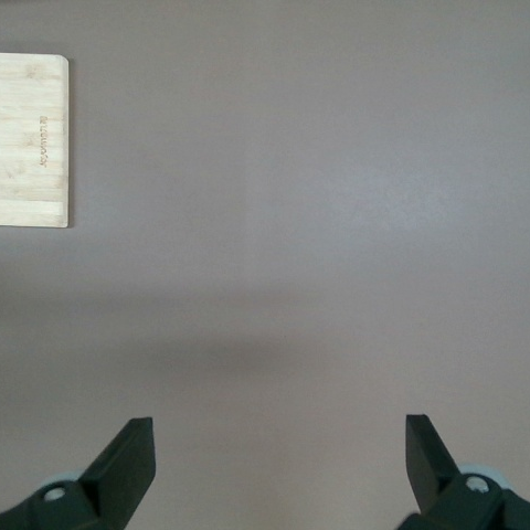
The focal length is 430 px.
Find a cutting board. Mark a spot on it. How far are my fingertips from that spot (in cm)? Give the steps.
Where the fingertips would meet: pixel (280, 422), depth ≈ 16.4 cm
Cutting board: pixel (10, 96), depth ≈ 59.0 cm
Ahead = object depth - fingertip depth = 59.0 - 16.4 = 42.6 cm
Right of the fingertips ≈ -40.5 cm
Down from the fingertips ≈ -29.7 cm
Straight-line distance = √(ahead² + right² + down²) = √(42.6² + (-40.5)² + (-29.7)²) = 65.9 cm
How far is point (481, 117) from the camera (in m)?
0.591
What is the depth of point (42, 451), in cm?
64.2
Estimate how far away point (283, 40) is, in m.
0.589
